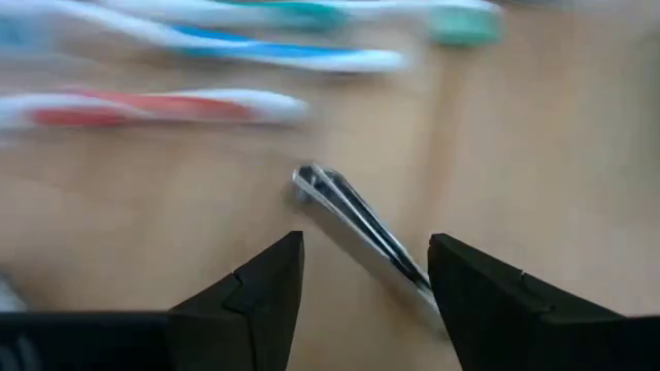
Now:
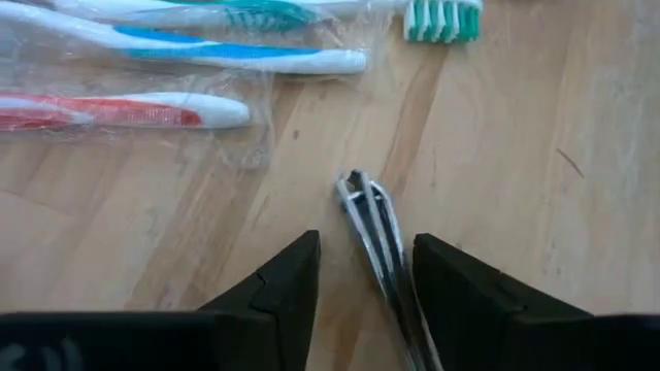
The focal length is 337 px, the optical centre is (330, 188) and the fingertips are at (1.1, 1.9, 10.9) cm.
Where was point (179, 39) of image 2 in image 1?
[234, 40]
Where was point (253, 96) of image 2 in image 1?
[301, 92]
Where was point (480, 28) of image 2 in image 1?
[495, 32]
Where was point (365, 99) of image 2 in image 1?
[402, 96]
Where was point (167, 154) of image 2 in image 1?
[226, 147]
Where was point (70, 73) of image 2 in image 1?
[131, 72]
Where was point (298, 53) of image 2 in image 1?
[344, 53]
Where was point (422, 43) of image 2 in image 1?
[449, 45]
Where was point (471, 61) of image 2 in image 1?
[491, 63]
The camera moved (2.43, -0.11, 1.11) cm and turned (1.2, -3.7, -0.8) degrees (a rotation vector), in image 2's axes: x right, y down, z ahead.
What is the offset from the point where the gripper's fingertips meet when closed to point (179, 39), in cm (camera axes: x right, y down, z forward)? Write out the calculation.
In image 1: (234, 40)
Lens distortion: small
Corrected for the turn = (234, 40) rotated by (-1.2, 3.7, 0.8) degrees = (260, 49)
Parallax in x = 260 − 179 = 81 px
Pixels from centre = 260 − 330 = -70 px
Depth = (focal length × move right − pixels from centre × move ahead) ÷ parallax = (337 × 2.43 − (-70) × 1.11) ÷ 81 = (818.91 − (-77.7)) ÷ 81 = 896.61 ÷ 81 = 11.1 cm
Right of the camera = (x − centre x) × depth ÷ focal length = (179 − 330) × 11.1 ÷ 337 = -5.0 cm
Down from the camera = (y − centre y) × depth ÷ focal length = (39 − 188) × 11.1 ÷ 337 = -4.9 cm
From the fingertips = (right, down, depth) − fingertips = (-5.0, -4.9, 11.1) − (1.1, 1.9, 10.9) = (-6.1, -6.8, 0.2) cm
Between the fingers? no
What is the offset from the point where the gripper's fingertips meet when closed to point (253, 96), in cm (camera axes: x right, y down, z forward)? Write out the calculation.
In image 1: (301, 92)
Lens distortion: small
Corrected for the turn = (301, 92) rotated by (-1.2, 3.7, 0.8) degrees = (324, 100)
Parallax in x = 324 − 253 = 71 px
Pixels from centre = 324 − 330 = -6 px
Depth = (focal length × move right − pixels from centre × move ahead) ÷ parallax = (337 × 2.43 − (-6) × 1.11) ÷ 71 = (818.91 − (-6.66)) ÷ 71 = 825.57 ÷ 71 = 11.6 cm
Right of the camera = (x − centre x) × depth ÷ focal length = (253 − 330) × 11.6 ÷ 337 = -2.7 cm
Down from the camera = (y − centre y) × depth ÷ focal length = (96 − 188) × 11.6 ÷ 337 = -3.2 cm
From the fingertips = (right, down, depth) − fingertips = (-2.7, -3.2, 11.6) − (1.1, 1.9, 10.9) = (-3.8, -5.1, 0.7) cm
Between the fingers? no
